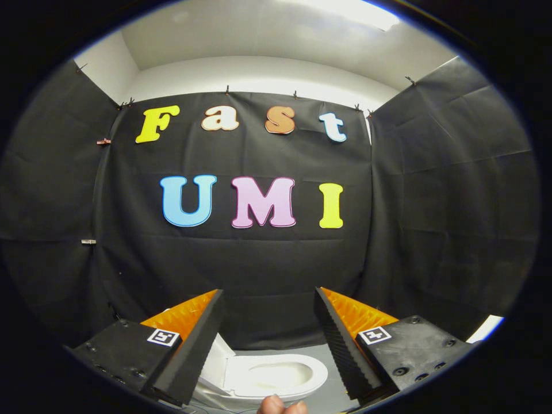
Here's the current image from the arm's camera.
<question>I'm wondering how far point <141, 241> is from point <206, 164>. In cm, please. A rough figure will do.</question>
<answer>65 cm</answer>
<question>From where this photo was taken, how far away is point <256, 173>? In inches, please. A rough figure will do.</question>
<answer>43 in</answer>
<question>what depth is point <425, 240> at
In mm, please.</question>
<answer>743 mm</answer>
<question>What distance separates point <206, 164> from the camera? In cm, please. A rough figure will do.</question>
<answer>103 cm</answer>
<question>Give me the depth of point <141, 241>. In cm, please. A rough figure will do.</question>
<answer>87 cm</answer>
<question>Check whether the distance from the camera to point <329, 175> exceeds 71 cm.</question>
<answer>yes</answer>
